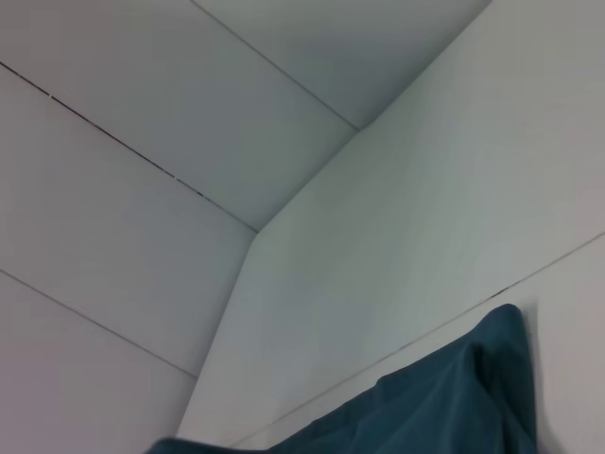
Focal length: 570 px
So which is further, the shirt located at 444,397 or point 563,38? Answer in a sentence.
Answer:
It would be point 563,38.
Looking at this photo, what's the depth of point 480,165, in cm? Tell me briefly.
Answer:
61.6 centimeters or so.
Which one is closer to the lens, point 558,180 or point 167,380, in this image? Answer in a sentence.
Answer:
Point 558,180 is closer.
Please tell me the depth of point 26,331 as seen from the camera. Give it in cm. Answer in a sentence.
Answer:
That's 98.1 centimeters.
